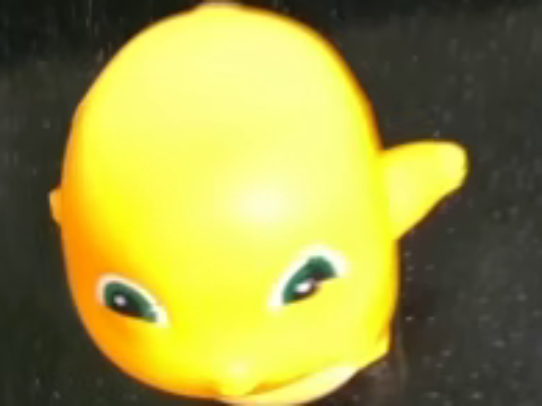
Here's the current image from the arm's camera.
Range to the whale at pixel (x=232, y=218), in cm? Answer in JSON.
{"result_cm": 15.4}
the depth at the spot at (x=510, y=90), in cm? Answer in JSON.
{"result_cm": 29.8}
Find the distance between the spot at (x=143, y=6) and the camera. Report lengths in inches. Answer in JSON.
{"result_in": 13.1}
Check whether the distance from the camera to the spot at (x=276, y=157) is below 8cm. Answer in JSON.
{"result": false}
